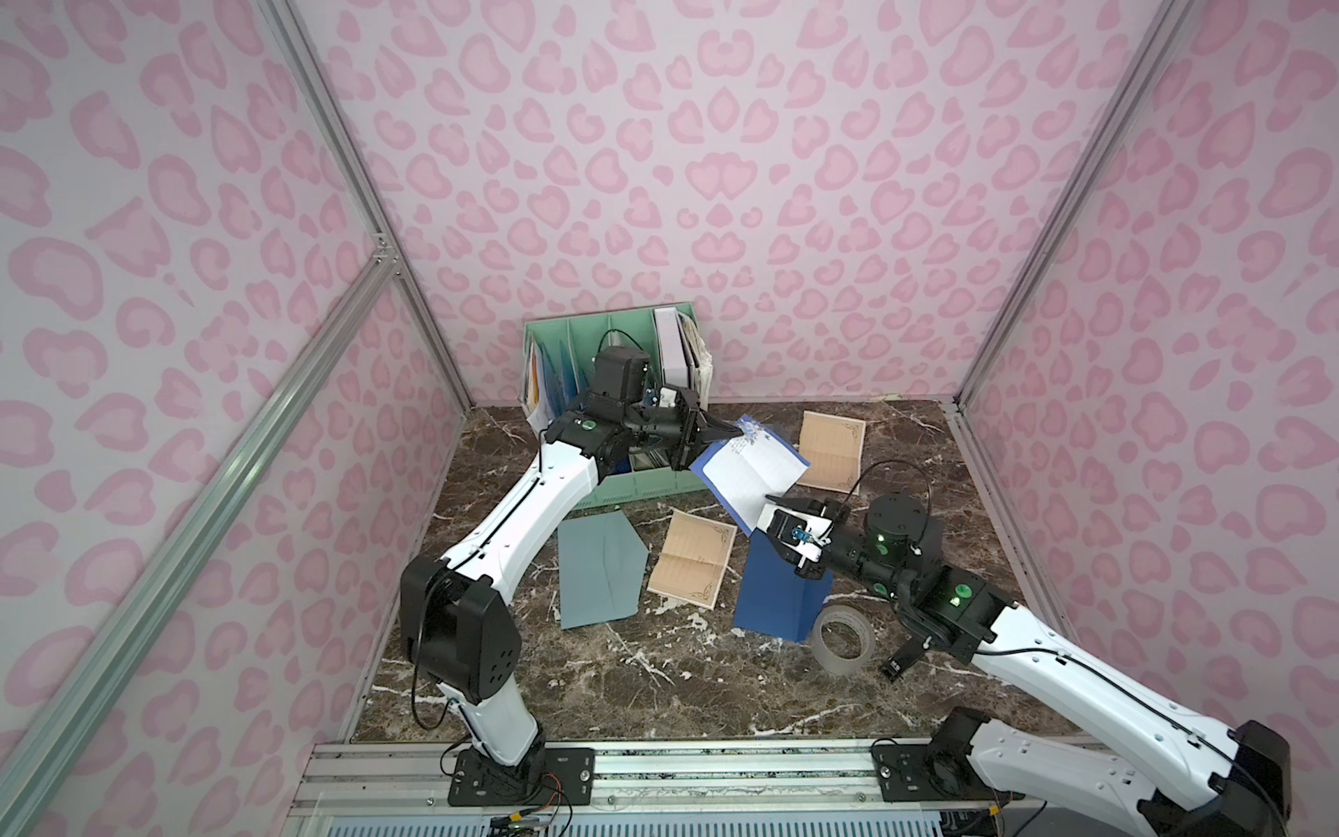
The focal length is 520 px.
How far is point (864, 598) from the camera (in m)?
0.927
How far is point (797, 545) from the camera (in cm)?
57.3
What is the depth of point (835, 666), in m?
0.848
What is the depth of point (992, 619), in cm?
50.8
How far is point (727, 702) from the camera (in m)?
0.817
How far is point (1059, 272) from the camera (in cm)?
96.0
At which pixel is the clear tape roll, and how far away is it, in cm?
(841, 639), 87.9 cm
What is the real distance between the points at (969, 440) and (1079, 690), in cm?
82.6
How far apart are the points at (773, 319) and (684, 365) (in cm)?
29.1
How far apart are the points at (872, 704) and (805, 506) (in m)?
0.398
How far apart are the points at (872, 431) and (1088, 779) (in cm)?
75.7
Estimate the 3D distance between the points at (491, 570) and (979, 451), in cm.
111.1
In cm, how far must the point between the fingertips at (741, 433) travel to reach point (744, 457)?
3.8
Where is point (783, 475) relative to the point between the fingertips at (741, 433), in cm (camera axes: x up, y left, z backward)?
-6.0, -6.0, 0.0
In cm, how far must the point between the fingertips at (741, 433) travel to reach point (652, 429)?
14.1
